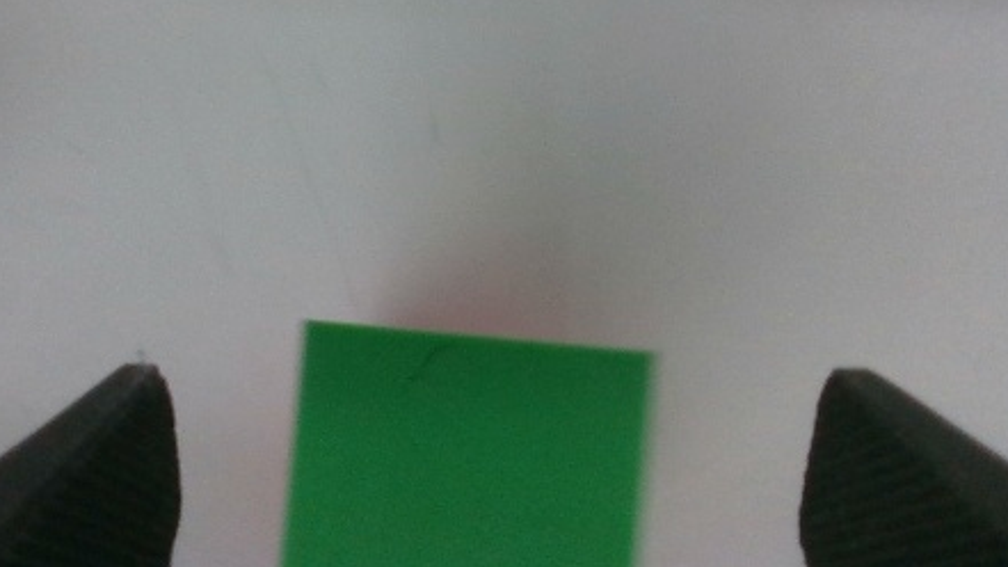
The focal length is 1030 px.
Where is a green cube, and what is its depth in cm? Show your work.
Position in the image: (467, 456)
Endpoints: (296, 455), (637, 486)
Span in pixels = sqrt((637 - 296)^2 + (486 - 455)^2) = 342 px
True span: about 4.4 cm
Depth = focal length * true span / span in pixels = 1030 * 4.4 / 342 = 13.3 cm
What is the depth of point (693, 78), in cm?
24.5
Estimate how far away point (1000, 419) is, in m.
0.234
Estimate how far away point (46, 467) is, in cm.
9.1
